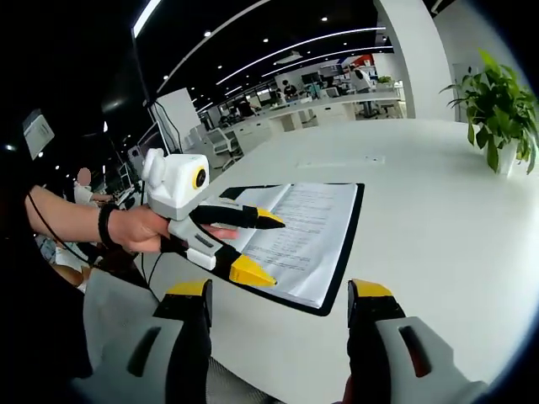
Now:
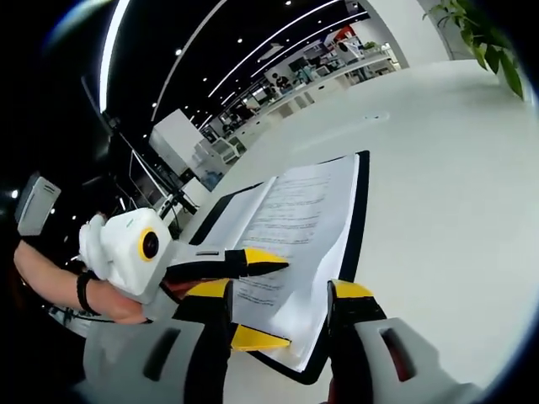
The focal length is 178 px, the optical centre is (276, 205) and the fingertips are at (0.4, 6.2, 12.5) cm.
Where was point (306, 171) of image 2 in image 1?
[316, 186]
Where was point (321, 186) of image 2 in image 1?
[328, 200]
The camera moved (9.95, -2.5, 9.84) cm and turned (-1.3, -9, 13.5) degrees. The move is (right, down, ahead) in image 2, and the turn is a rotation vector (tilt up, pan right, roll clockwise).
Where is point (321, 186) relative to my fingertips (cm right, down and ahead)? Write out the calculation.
Match in image 1: (328, 200)
Lens distortion: small
With the camera's turn undone = (328, 200) rotated by (1.3, 9, -13.5) degrees = (357, 179)
Parallax in x = 357 − 321 = 36 px
Pixels from centre = 357 − 276 = 81 px
Depth = (focal length × move right − pixels from centre × move ahead) ÷ parallax = (178 × 9.95 − 81 × 9.84) ÷ 36 = (1771.1 − 797.04) ÷ 36 = 974.06 ÷ 36 = 27.1 cm
Right of the camera ≈ 7.0 cm
Down from the camera ≈ -3.0 cm
From the fingertips = (right, down, depth) − fingertips = (7.0, -3.0, 27.1) − (0.4, 6.2, 12.5) = (6.6, -9.2, 14.6) cm
Between the fingers? no
